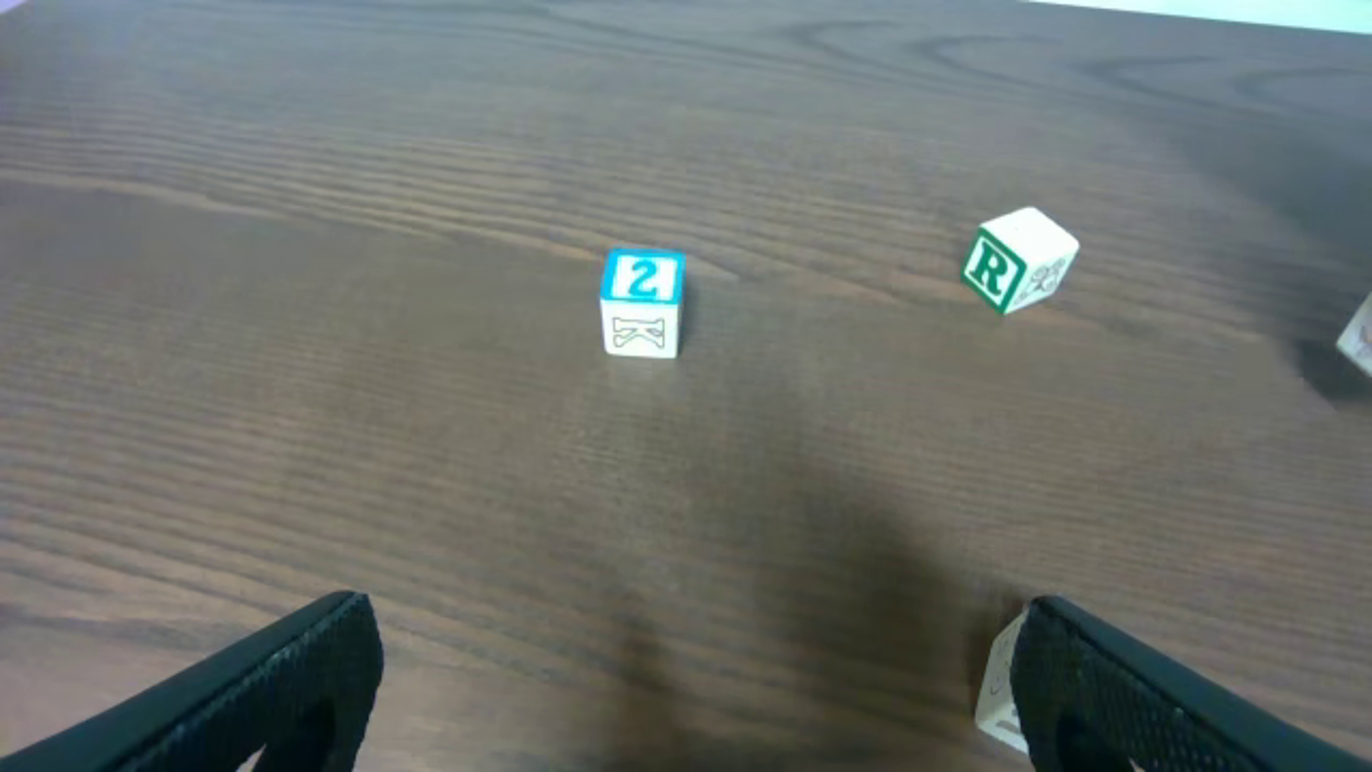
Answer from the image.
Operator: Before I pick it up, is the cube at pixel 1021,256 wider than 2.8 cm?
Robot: Yes
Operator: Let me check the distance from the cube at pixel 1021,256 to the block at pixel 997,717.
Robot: roughly 17.7 cm
